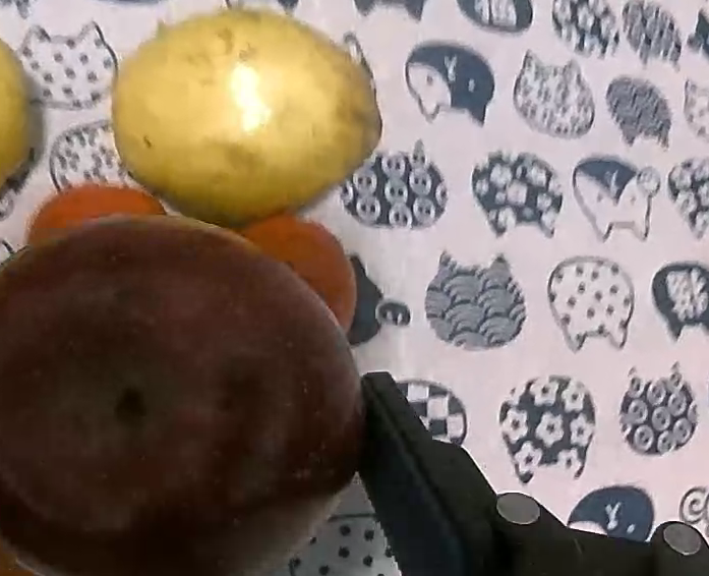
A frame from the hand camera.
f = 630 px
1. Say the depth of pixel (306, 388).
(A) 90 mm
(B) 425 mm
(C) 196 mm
(A)
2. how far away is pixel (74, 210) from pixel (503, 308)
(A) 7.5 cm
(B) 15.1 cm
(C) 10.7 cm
(B)
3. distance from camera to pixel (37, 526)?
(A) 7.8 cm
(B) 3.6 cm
(A)
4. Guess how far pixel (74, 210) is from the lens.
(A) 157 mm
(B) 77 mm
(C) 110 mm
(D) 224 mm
(A)
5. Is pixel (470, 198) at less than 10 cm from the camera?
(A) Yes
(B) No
(B)
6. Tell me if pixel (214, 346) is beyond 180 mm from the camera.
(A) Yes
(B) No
(B)
